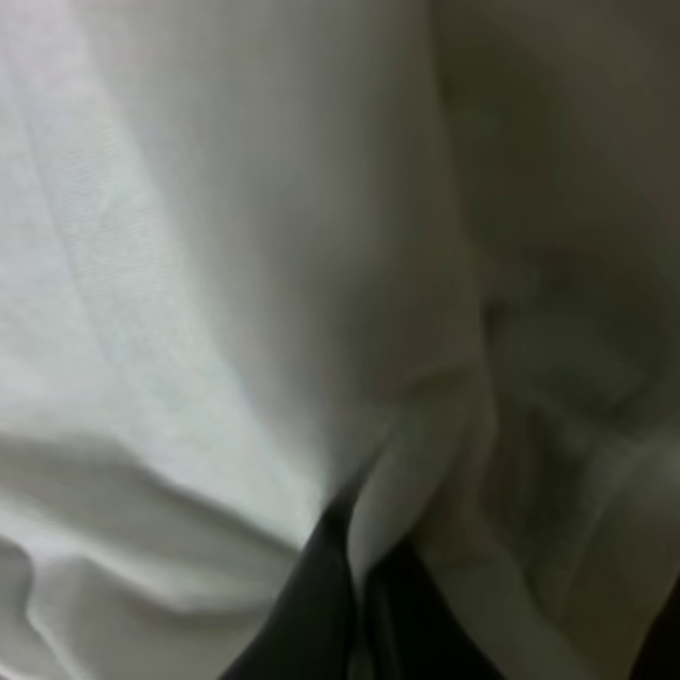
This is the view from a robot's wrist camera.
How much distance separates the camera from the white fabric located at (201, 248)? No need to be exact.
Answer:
around 10cm
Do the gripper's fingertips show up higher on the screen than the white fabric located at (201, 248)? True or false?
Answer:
false
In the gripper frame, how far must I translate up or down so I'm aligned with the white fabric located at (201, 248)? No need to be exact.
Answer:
up by 4cm
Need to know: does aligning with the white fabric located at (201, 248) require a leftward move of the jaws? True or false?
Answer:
true
